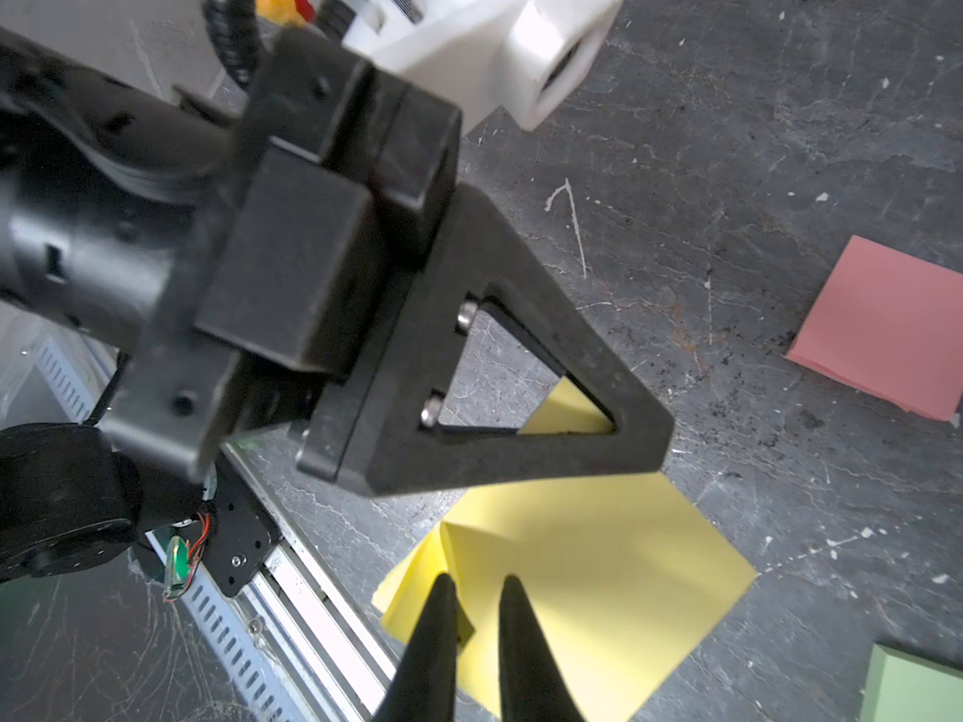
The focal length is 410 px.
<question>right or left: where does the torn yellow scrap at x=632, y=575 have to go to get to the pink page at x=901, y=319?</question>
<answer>right</answer>
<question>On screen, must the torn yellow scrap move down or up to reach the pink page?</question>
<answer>up</answer>
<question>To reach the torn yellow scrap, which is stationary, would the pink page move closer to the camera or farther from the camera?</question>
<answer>closer</answer>
